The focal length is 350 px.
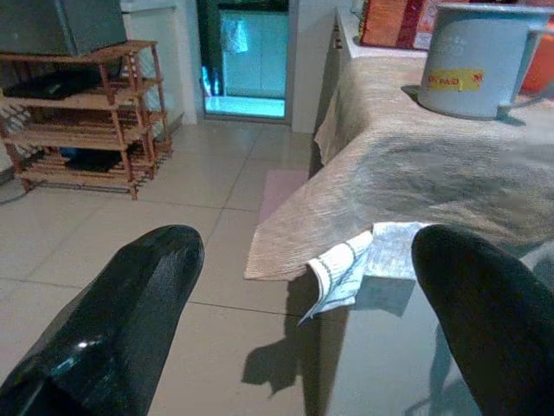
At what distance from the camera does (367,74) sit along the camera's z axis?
0.425 metres

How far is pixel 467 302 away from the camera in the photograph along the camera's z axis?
7.7 centimetres

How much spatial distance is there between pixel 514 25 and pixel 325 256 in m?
0.222

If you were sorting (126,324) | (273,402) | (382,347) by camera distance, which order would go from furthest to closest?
(273,402) > (382,347) > (126,324)

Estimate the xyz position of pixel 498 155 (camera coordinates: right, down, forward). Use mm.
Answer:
(168, -41, 269)

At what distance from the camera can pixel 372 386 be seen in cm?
49.1

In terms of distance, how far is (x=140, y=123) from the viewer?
4.798 feet

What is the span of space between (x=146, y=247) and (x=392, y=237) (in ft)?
0.913

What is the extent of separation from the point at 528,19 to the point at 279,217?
0.238 meters

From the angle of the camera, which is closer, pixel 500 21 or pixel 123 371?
pixel 123 371

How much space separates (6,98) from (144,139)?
495 mm

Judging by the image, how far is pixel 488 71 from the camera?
0.893 feet

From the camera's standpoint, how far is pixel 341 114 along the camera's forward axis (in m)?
0.426

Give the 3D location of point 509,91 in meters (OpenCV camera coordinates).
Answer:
(0.184, -0.095, 0.280)

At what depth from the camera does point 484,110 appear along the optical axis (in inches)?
11.30

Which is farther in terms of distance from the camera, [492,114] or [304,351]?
[304,351]

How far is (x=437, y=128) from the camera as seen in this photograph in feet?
0.895

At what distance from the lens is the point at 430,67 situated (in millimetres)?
301

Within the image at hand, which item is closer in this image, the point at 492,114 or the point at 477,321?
the point at 477,321

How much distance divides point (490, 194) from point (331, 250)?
13.9cm

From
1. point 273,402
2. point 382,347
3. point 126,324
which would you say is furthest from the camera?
point 273,402

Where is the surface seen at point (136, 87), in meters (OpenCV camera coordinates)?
(-0.590, -0.494, 1.421)

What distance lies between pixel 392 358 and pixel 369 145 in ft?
1.016
